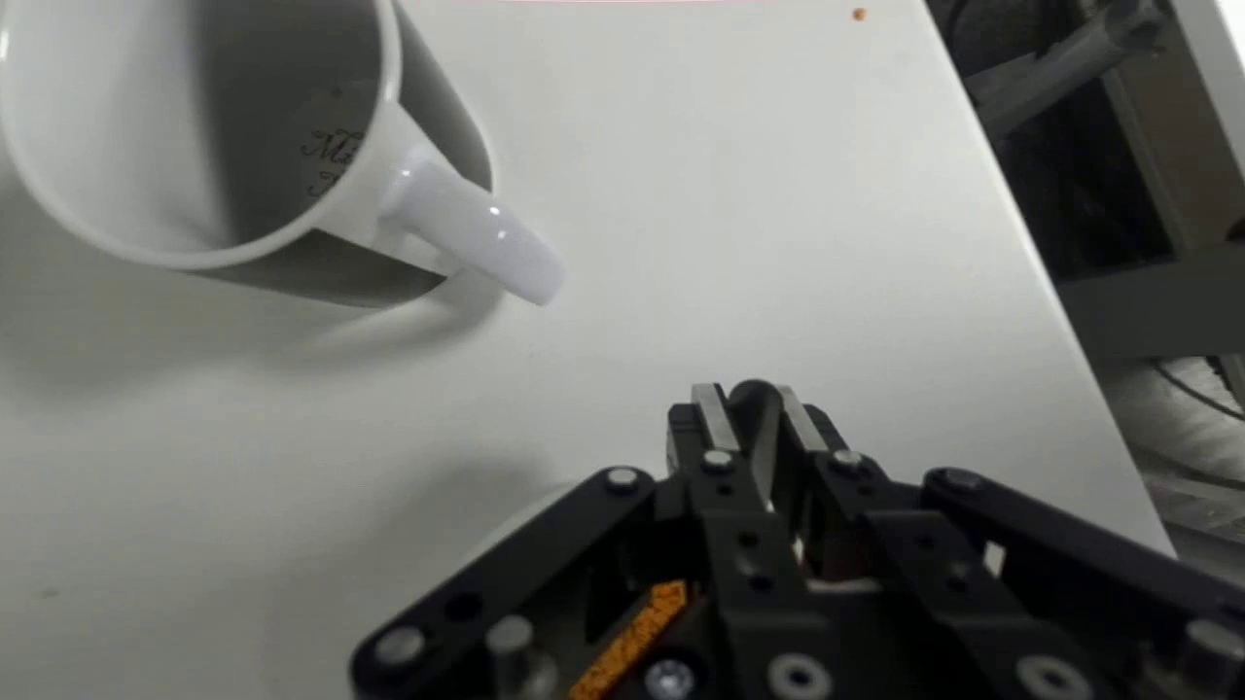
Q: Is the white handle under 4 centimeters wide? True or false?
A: true
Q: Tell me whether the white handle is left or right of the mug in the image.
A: right
